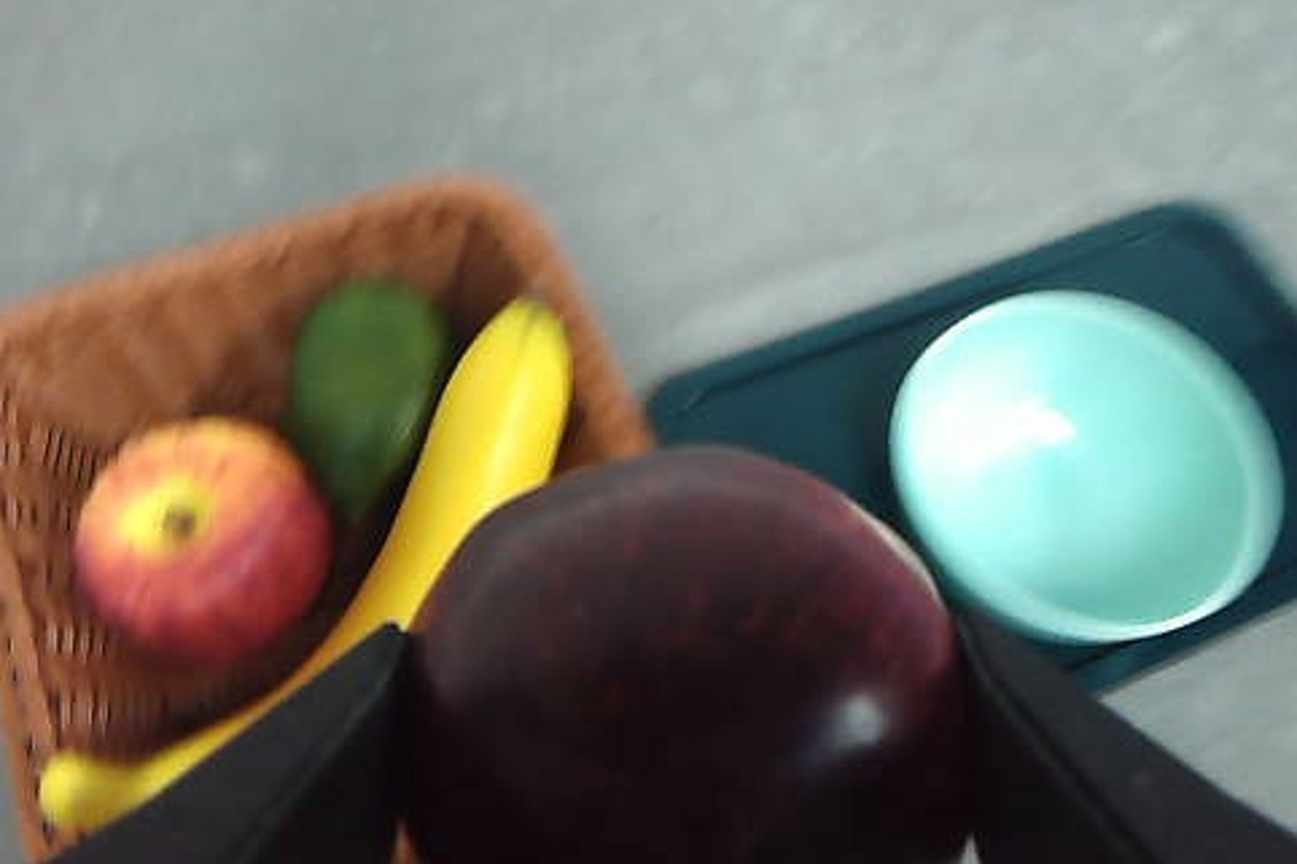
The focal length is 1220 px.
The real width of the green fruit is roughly 4.5 cm.
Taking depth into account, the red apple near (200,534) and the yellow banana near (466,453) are 7.8 cm apart.
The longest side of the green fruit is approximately 7.0 cm.
